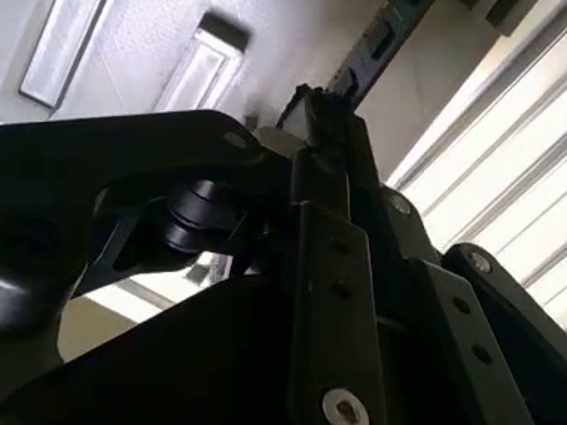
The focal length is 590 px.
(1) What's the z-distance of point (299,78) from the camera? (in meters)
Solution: 0.20 meters.
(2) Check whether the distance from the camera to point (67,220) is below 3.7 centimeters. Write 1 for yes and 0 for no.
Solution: 0
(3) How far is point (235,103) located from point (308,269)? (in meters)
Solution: Estimated: 0.13 meters.
